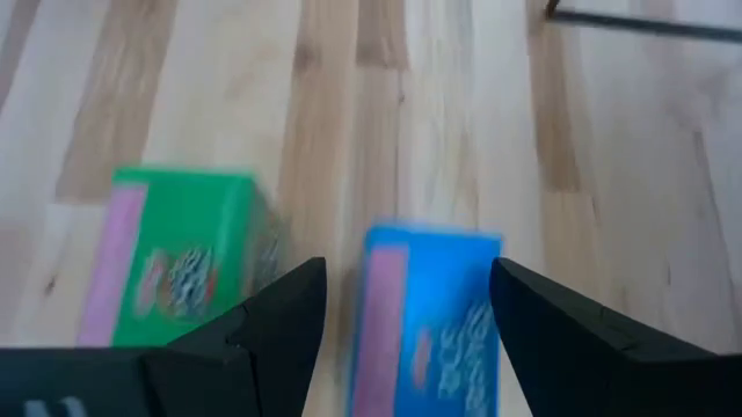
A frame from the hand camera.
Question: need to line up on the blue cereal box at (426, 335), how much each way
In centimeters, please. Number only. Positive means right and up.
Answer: +0.4, -1.4

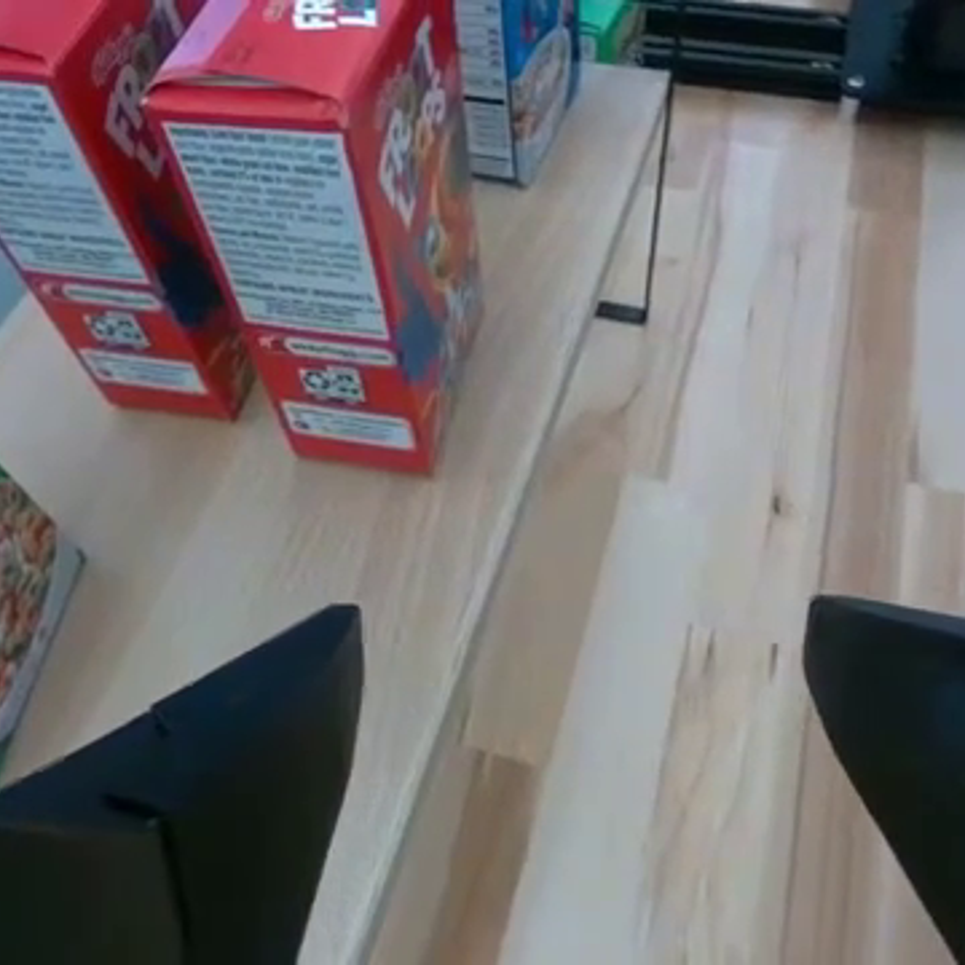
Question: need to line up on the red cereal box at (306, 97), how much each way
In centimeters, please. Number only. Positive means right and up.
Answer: -4.7, +6.9

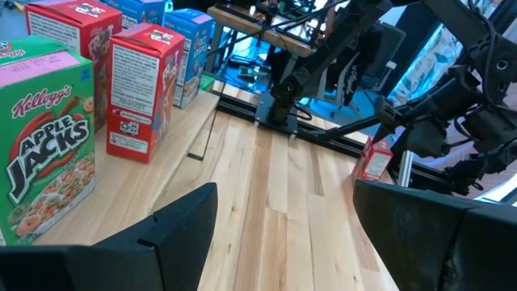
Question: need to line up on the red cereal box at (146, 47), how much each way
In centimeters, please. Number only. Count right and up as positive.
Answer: -10.4, +6.0

